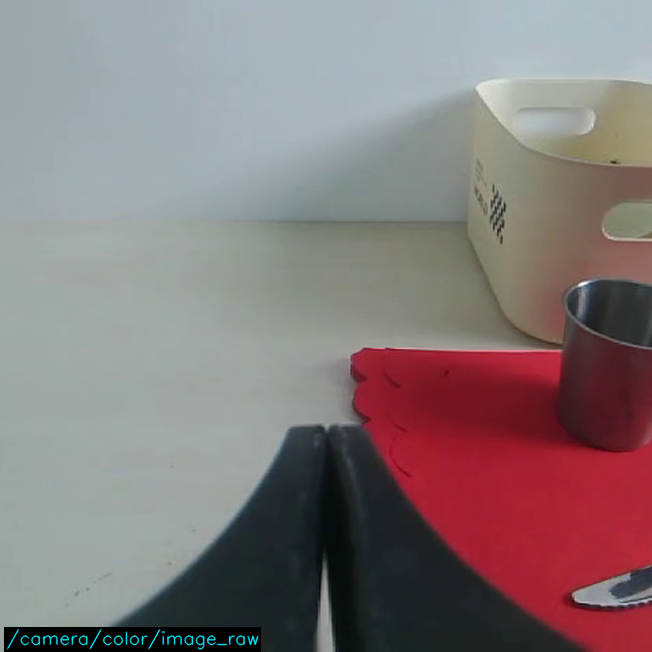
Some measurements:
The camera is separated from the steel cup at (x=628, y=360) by 34 centimeters.
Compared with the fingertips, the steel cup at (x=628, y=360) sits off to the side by 15 centimeters to the right.
